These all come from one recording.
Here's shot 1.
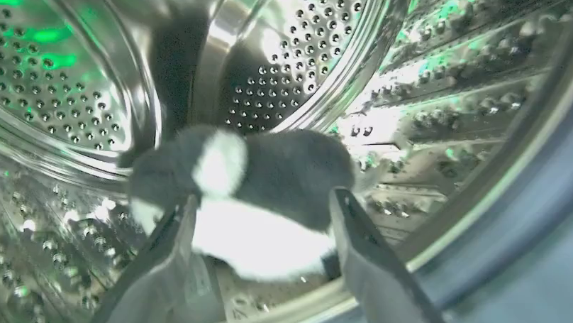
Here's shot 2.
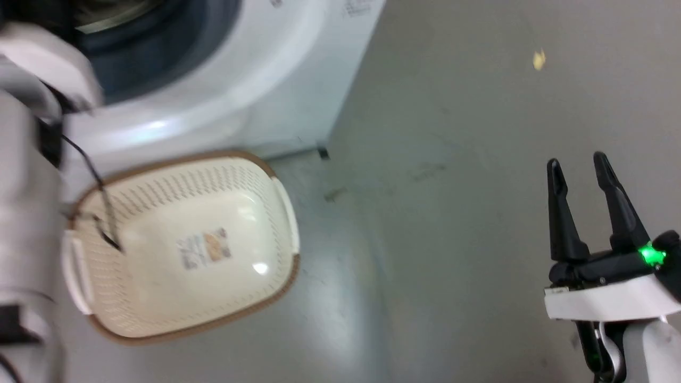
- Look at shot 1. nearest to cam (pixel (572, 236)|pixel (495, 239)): pixel (572, 236)
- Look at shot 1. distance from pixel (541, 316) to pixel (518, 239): 3.3 cm
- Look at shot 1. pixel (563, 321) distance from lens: 13.7 cm
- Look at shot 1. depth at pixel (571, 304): 13.7 cm
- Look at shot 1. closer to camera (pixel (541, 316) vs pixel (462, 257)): pixel (541, 316)
